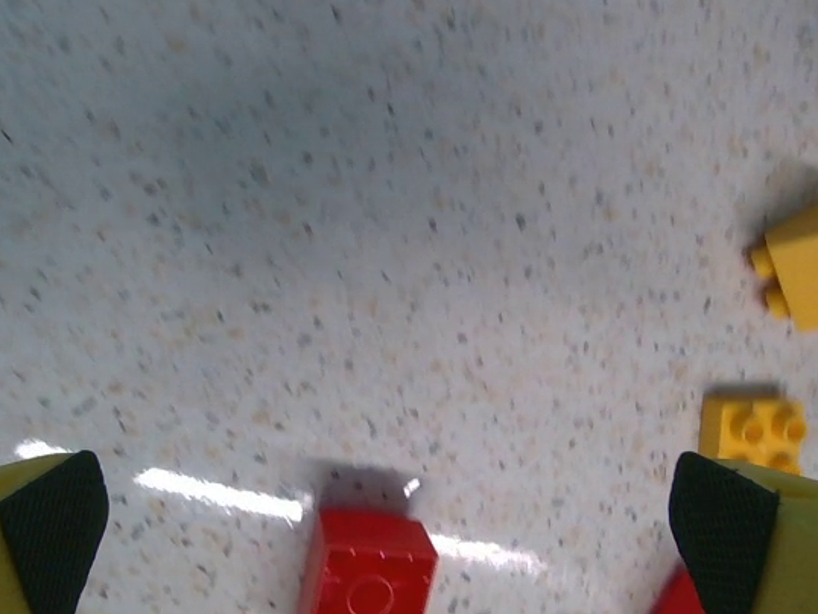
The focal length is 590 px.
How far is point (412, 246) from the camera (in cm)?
17.5
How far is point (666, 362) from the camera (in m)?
0.196
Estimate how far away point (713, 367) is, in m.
0.199
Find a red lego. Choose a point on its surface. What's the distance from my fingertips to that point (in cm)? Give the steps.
Where the fingertips would meet: pixel (388, 486), depth: about 9.3 cm
Red lego: pixel (371, 560), depth: about 15.8 cm
Ahead = object depth - fingertip depth = 15.8 - 9.3 = 6.5 cm
Right of the fingertips: about -0.3 cm
Down from the fingertips: about 4.4 cm
Distance = sqrt(ahead^2 + right^2 + down^2) = sqrt(6.5^2 + (-0.3)^2 + 4.4^2) = 7.9 cm
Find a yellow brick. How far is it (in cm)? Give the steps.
Pixel: (756, 430)
Opposite edges: (701, 422), (804, 438)
Size in pixels = sqrt((804 - 701)^2 + (438 - 422)^2) = 104 px
Actual size: about 3.4 cm
Depth = focal length * actual size / size in pixels = 590 * 3.4 / 104 = 19.3 cm
